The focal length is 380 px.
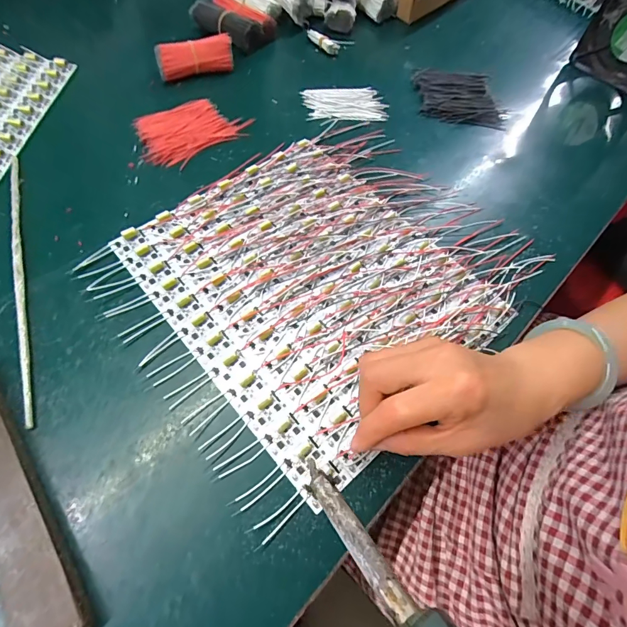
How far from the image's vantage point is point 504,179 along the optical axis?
0.42 meters

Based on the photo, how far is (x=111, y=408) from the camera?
279 millimetres

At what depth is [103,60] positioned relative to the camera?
48.7 centimetres

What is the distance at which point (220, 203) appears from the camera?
376 mm

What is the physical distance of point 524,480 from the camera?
31.3 centimetres

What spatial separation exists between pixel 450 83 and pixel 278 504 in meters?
0.52

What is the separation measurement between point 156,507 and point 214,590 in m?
0.06

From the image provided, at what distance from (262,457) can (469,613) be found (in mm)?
217

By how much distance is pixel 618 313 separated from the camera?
12.44 inches

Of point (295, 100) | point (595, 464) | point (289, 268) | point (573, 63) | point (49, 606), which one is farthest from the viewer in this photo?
point (573, 63)

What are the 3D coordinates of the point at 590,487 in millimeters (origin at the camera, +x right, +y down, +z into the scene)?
(171, 107, 234)

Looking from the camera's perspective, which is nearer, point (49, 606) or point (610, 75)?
point (49, 606)

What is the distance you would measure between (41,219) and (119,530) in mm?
284

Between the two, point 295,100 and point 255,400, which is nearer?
point 255,400

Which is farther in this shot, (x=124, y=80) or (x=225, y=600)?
(x=124, y=80)

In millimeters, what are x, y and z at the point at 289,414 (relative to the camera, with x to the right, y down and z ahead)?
(-18, 77, 286)

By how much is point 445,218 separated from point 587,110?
35.8cm

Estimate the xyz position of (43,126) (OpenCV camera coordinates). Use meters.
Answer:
(-0.297, -0.205, 0.415)

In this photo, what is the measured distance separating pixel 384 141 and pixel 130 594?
46.6 cm

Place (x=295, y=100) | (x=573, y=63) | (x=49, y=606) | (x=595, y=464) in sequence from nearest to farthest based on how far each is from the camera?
(x=49, y=606) < (x=595, y=464) < (x=295, y=100) < (x=573, y=63)

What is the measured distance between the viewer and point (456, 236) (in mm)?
376

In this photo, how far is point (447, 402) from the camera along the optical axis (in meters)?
0.22

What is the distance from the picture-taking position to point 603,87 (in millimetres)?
519
